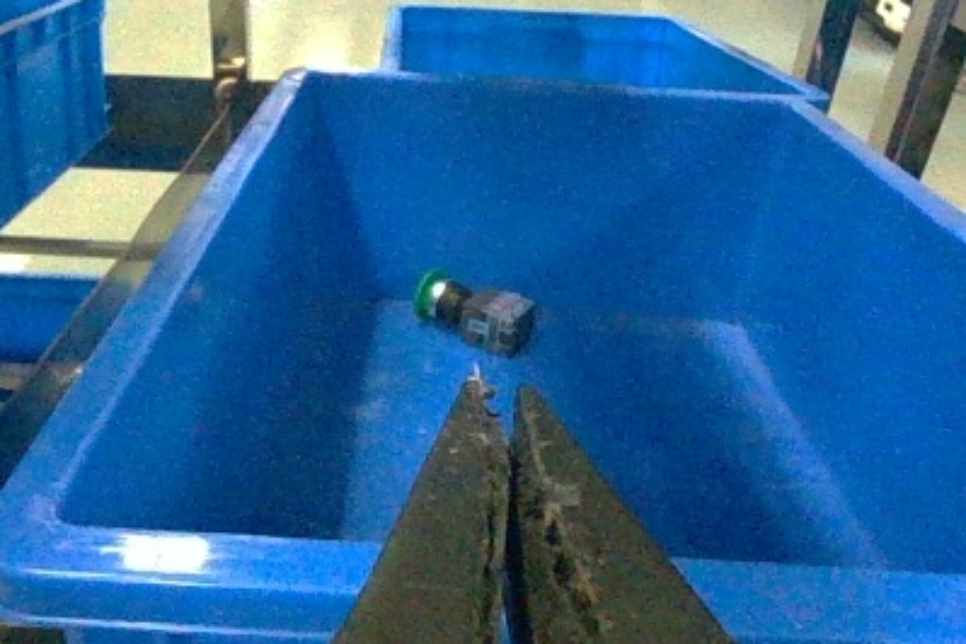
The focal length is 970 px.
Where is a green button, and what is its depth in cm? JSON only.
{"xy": [478, 308], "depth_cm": 64.4}
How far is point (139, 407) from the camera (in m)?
0.301
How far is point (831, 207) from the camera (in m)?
0.564
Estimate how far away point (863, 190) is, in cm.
52.6
